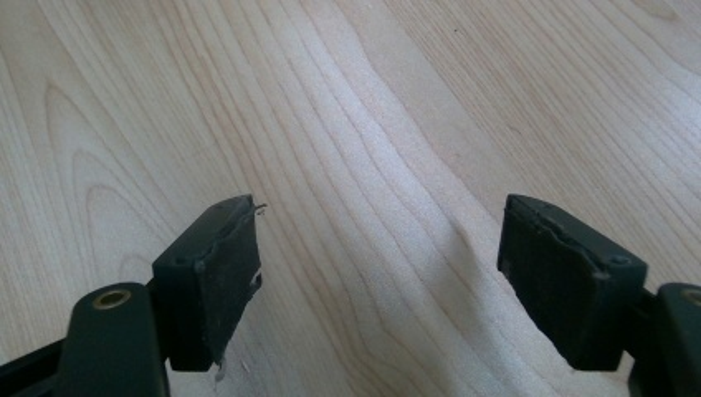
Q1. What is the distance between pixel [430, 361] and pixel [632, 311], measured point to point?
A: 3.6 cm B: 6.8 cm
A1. B: 6.8 cm

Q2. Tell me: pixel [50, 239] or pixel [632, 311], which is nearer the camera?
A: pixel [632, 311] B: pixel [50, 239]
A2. A: pixel [632, 311]

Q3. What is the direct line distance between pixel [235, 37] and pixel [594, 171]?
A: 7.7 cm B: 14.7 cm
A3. B: 14.7 cm

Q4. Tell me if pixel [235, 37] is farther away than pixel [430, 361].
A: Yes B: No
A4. A: Yes

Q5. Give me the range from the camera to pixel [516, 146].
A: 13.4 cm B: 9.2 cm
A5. A: 13.4 cm

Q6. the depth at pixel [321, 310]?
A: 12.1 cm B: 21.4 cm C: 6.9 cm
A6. A: 12.1 cm

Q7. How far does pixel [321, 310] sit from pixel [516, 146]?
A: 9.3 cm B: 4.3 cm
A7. A: 9.3 cm

